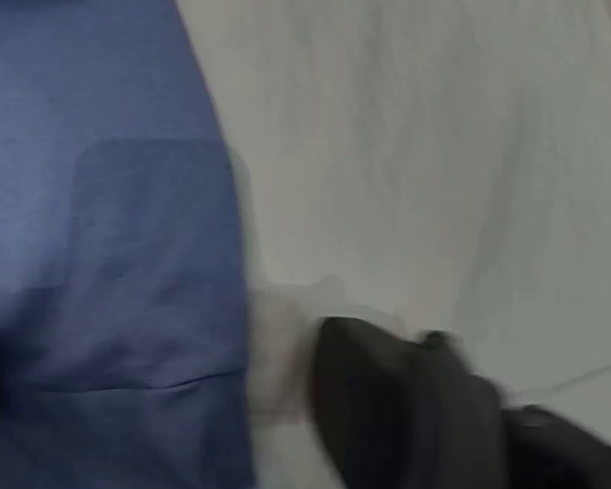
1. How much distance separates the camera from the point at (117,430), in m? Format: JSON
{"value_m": 0.096}
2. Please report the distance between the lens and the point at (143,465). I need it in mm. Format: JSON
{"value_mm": 96}
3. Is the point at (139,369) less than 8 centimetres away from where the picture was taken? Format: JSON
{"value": false}
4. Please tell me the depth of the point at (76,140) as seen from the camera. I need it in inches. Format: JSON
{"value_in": 3.8}
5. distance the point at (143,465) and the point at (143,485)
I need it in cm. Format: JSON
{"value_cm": 0.6}
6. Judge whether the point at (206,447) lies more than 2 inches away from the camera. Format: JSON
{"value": true}
